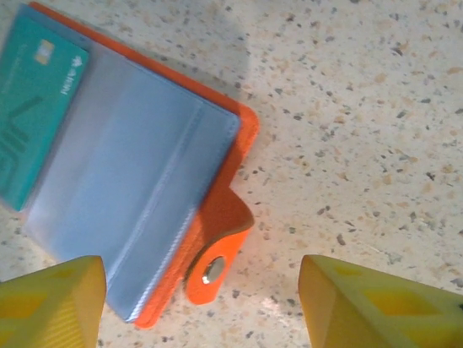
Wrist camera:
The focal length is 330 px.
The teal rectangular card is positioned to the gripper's left.
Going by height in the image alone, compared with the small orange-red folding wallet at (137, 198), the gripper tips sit lower.
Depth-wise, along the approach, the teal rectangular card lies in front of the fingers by 81 millimeters.
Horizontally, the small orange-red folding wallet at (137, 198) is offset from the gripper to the left.
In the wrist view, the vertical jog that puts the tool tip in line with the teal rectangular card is 9 millimeters up.
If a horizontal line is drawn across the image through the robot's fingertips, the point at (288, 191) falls above it.
